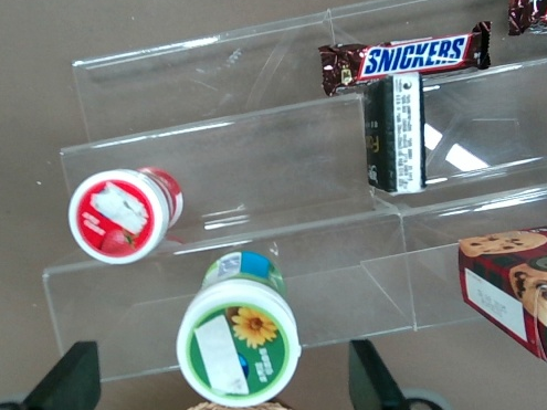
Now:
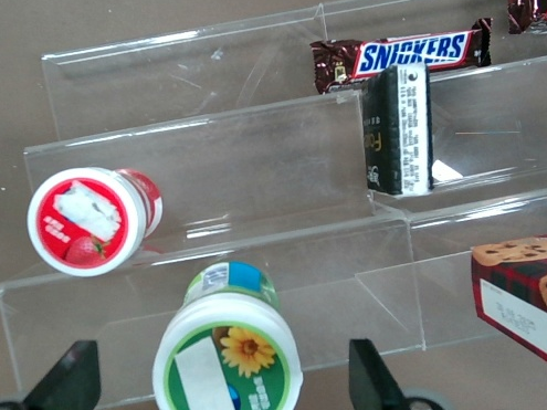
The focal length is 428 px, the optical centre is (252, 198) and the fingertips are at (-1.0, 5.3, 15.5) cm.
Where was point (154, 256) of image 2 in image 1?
[176, 246]
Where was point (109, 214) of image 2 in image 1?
[138, 211]
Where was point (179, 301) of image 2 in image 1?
[198, 285]
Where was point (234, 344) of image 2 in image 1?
[243, 321]
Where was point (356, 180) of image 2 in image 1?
[359, 176]
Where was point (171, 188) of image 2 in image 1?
[191, 184]
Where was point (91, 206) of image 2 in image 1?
[122, 203]
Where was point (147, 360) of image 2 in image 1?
[171, 335]
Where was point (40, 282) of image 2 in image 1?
[79, 268]
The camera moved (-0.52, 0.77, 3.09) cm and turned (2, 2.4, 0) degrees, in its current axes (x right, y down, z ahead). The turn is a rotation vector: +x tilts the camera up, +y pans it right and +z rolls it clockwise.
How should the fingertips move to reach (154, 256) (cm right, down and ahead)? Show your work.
In image 1: (176, 246)
Lens distortion: small
Without the rotation = (176, 246) rotated by (-2, -2.4, 0) degrees = (157, 262)
Disparity in y = 262 - 256 = 6 px, too small to triangulate
Estimated depth ≈ 23.8 cm
Right of the camera = (x - centre x) × depth / focal length = (154 - 252) × 23.8 / 428 = -5.4 cm
Down from the camera = (y - centre y) × depth / focal length = (256 - 198) × 23.8 / 428 = 3.2 cm
Offset = (right, down, depth) - fingertips = (-5.4, 3.2, 23.8) - (-1.0, 5.3, 15.5) = (-4.4, -2.1, 8.3) cm
Between the fingers? no
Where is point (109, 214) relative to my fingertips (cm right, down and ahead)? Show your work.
In image 1: (138, 211)
Lens distortion: small
Without the rotation = (138, 211) rotated by (-2, -2.4, 0) degrees = (118, 226)
Disparity in y = 226 - 214 = 12 px
Pixels from centre = 226 - 198 = 28 px
Depth = (focal length × move down - pixels from centre × move ahead) / disparity = (428 × 0.77 - 28 × 3.09) / 12 = (329.56 - 86.52) / 12 = 243.04 / 12 = 20.3 cm
Right of the camera = (x - centre x) × depth / focal length = (109 - 252) × 20.3 / 428 = -6.8 cm
Down from the camera = (y - centre y) × depth / focal length = (214 - 198) × 20.3 / 428 = 0.8 cm
Offset = (right, down, depth) - fingertips = (-6.8, 0.8, 20.3) - (-1.0, 5.3, 15.5) = (-5.8, -4.5, 4.8) cm
Between the fingers? no
